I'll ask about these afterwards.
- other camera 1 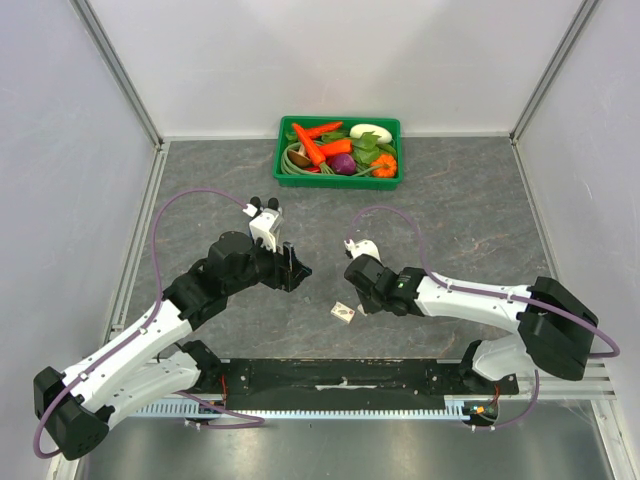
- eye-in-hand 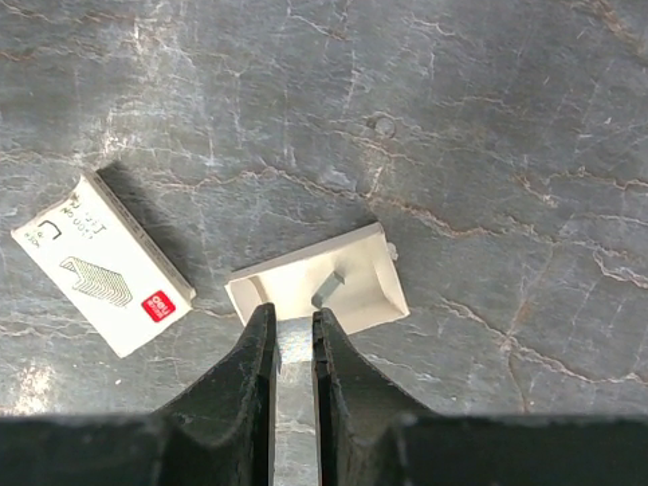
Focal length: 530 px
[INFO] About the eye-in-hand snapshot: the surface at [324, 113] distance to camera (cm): 17
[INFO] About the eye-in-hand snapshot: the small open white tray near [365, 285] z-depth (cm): 18
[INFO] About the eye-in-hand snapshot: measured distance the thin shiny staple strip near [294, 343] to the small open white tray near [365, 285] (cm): 3
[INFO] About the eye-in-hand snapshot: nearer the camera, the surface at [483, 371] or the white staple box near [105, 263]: white staple box near [105, 263]
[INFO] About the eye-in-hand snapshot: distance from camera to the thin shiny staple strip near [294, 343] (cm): 18
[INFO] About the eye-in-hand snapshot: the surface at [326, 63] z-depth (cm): 16
